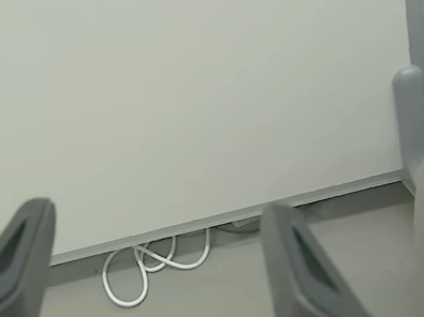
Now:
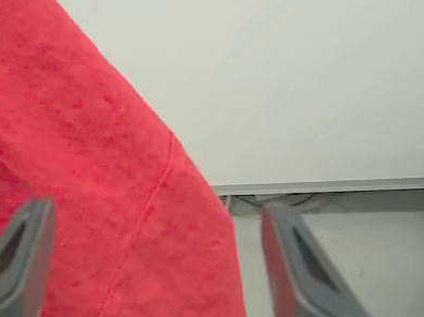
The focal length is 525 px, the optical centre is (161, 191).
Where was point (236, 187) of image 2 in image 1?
[216, 218]
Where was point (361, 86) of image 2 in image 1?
[304, 98]
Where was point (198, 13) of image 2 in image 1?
[134, 61]
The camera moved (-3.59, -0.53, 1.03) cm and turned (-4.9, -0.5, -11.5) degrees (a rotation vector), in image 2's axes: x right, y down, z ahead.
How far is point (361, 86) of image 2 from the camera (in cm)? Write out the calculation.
In image 1: (304, 98)
Lens distortion: small
Without the rotation = (304, 98) rotated by (4.9, 0.5, 11.5) degrees = (332, 83)
Shift in x = 332 - 361 = -29 px
Pixels from centre = 332 - 161 = 171 px
Depth = (focal length × move right - pixels from centre × move ahead) / shift = (525 × (-3.59) - 171 × 1.03) / (-29) = (-1884.75 - 176.13) / (-29) = -2060.88 / (-29) = 71.1 cm
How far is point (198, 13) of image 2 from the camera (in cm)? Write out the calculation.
In image 1: (134, 61)
Lens distortion: small
Without the rotation = (134, 61) rotated by (4.9, 0.5, 11.5) degrees = (170, 10)
Shift in x = 170 - 198 = -28 px
Pixels from centre = 170 - 161 = 9 px
Depth = (focal length × move right - pixels from centre × move ahead) / shift = (525 × (-3.59) - 9 × 1.03) / (-28) = (-1884.75 - 9.27) / (-28) = -1894.02 / (-28) = 67.6 cm
